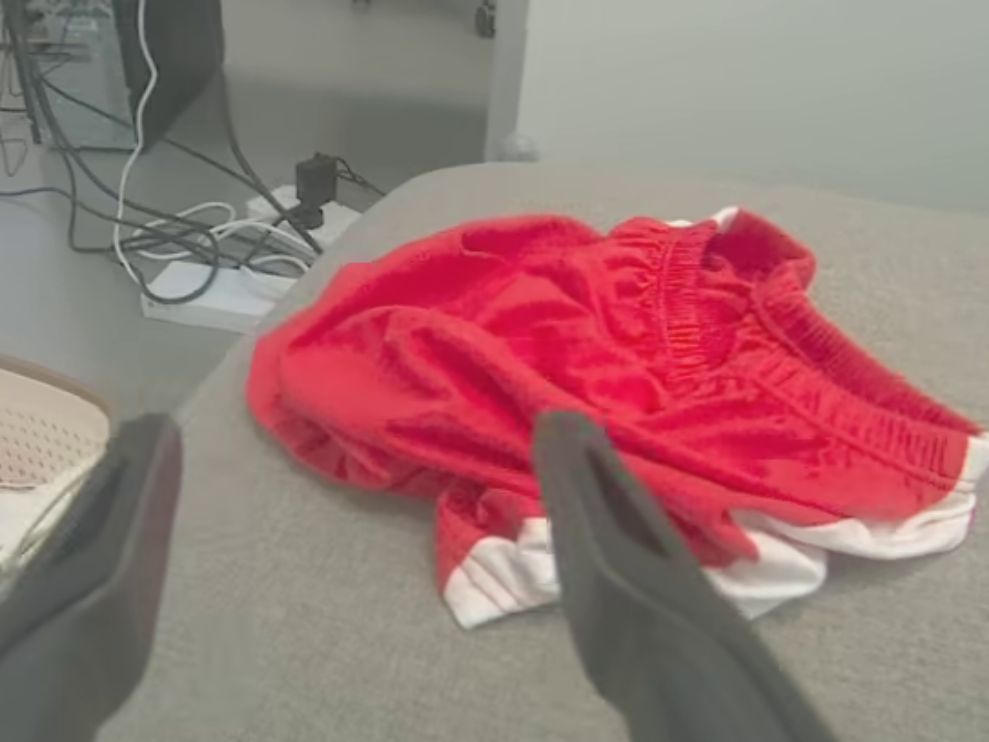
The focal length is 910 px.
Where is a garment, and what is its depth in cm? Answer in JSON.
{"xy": [642, 323], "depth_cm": 34.5}
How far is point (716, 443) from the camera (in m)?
0.274
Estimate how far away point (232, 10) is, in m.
2.326
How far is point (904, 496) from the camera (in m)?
0.260
